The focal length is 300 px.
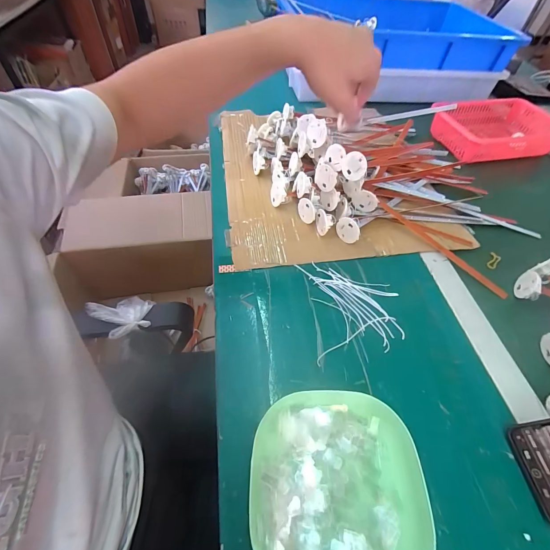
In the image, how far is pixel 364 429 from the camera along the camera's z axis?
0.947ft

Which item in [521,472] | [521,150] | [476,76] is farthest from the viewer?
[476,76]

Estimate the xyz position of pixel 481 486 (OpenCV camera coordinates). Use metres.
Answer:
(0.186, 0.190, 0.268)

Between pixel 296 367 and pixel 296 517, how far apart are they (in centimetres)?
12.9

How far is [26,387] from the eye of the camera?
232 millimetres

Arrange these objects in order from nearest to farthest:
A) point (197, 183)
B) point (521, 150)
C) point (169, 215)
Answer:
1. point (521, 150)
2. point (169, 215)
3. point (197, 183)

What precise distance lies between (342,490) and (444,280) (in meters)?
0.291

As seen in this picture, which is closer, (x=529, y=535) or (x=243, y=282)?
(x=529, y=535)

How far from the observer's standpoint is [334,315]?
368 millimetres

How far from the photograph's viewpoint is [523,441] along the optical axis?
279 mm

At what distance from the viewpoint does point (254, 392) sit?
0.313 meters

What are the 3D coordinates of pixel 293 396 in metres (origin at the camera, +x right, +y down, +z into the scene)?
(0.018, 0.117, 0.287)

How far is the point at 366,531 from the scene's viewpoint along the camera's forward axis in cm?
24.6

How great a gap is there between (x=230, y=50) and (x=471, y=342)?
0.419 metres

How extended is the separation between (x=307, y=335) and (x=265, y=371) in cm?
6.6

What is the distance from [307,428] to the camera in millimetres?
285

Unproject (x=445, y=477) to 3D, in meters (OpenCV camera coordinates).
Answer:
(0.157, 0.185, 0.273)

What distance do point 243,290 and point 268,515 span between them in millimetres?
227

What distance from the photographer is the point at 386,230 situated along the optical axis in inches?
17.73

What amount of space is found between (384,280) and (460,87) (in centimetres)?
65.3

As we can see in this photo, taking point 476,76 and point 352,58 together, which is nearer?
point 352,58

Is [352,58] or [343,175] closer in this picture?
[352,58]

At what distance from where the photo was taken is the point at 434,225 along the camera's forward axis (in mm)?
468
